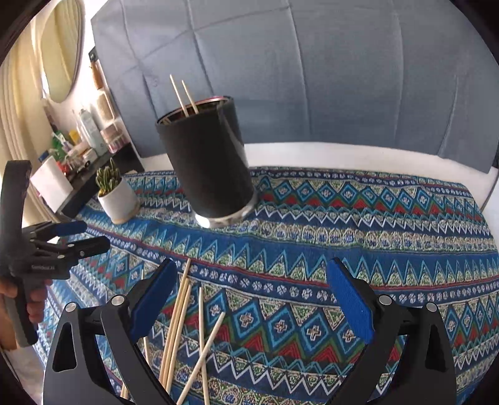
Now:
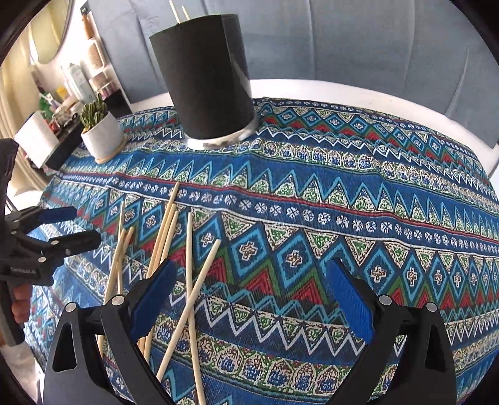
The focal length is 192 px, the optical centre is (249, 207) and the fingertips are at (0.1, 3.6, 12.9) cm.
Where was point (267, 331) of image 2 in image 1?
[259, 377]
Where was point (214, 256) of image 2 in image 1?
[221, 323]
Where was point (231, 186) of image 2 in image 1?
[233, 266]
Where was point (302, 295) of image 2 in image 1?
[286, 352]
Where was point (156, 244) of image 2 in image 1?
[175, 310]
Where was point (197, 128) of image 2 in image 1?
[203, 206]
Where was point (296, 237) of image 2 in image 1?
[283, 310]
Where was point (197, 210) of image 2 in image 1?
[206, 285]
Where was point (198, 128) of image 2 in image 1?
[204, 206]
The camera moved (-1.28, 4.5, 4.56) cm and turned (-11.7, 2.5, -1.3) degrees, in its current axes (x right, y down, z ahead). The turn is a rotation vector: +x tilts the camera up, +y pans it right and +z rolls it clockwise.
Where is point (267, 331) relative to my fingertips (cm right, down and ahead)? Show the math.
In image 1: (259, 377)
Lens distortion: large, but it has little effect on this depth
Without the rotation = (259, 377) rotated by (11.7, -2.5, 1.3) degrees = (247, 317)
Parallax in x = 247 - 267 = -20 px
Pixels from centre = 247 - 249 = -2 px
Depth = (focal length * move right - pixels from centre * move ahead) / parallax = (192 * (-1.28) - (-2) * 4.56) / (-20) = (-245.76 - (-9.12)) / (-20) = -236.64 / (-20) = 11.8 cm
Right of the camera: about 1.3 cm
Down from the camera: about 9.1 cm
Offset = (right, down, depth) - fingertips = (1.3, 9.1, 11.8) - (0.1, 3.6, 12.9) = (1.2, 5.5, -1.1) cm
Would the fingertips close on that exact spot? no
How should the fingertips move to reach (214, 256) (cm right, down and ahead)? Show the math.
In image 1: (221, 323)
Lens distortion: too large to triangulate
Depth by eye: about 14.4 cm
Right of the camera: about -2.7 cm
Down from the camera: about 3.9 cm
Offset = (right, down, depth) - fingertips = (-2.7, 3.9, 14.4) - (0.1, 3.6, 12.9) = (-2.8, 0.3, 1.5) cm
Would the fingertips close on that exact spot? maybe
